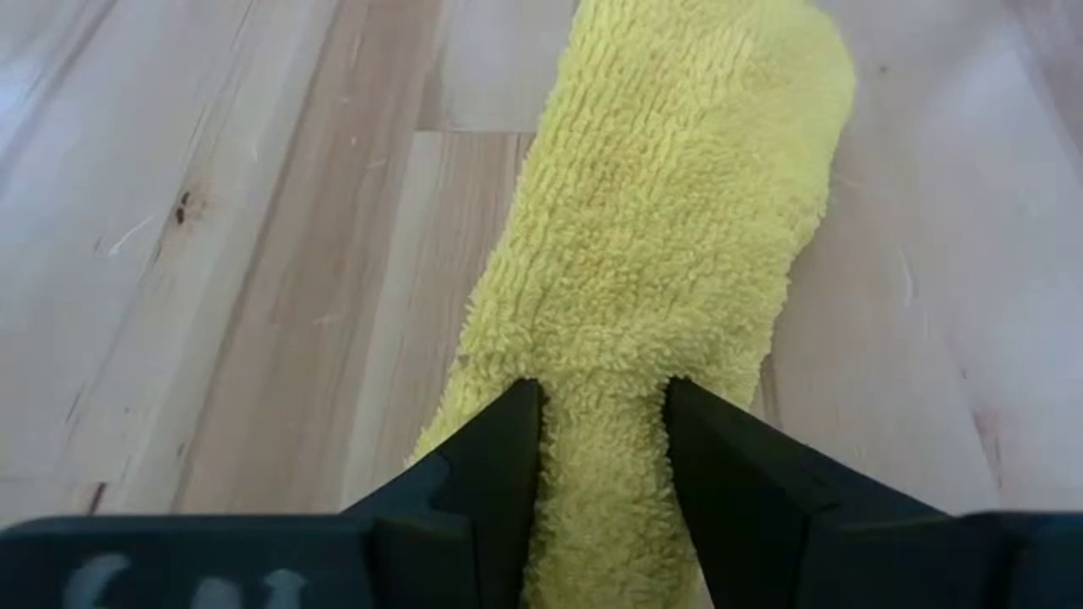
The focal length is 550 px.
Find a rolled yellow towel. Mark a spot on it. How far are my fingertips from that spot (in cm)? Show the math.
Where the fingertips would meet: at (597, 406), depth ~ 11.0 cm
Rolled yellow towel: at (676, 220), depth ~ 10.9 cm
Forward = object depth - fingertip depth = 10.9 - 11.0 = -0.1 cm
Right of the fingertips ~ 1.6 cm
Down from the fingertips ~ -3.7 cm
Total distance = sqrt(forward**2 + right**2 + down**2) = sqrt((-0.1)**2 + 1.6**2 + (-3.7)**2) = 4.0 cm
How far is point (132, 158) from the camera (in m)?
0.14
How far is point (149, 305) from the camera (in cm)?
12.7
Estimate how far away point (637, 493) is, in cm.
9.6
